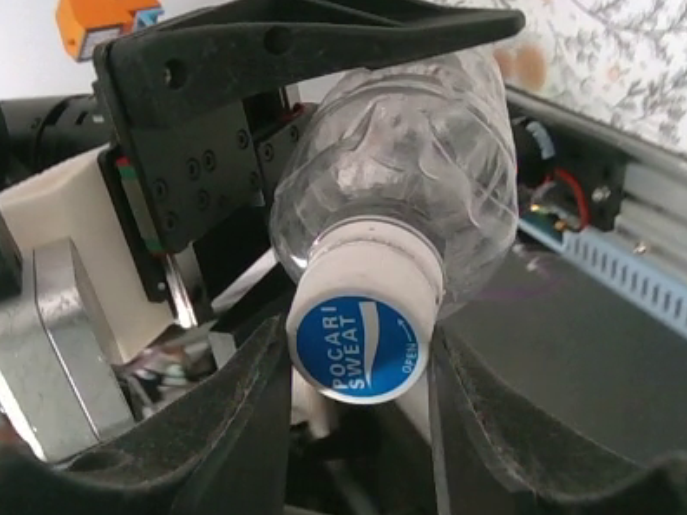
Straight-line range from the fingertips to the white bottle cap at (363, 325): 2.0 cm.
